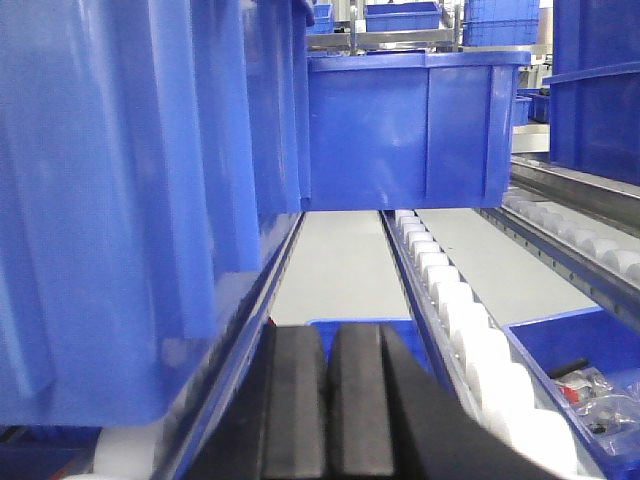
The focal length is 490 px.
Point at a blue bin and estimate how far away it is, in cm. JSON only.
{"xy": [385, 152], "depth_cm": 56.8}
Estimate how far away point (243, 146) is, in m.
0.241
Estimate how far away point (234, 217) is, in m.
0.243
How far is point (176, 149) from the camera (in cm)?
17.2
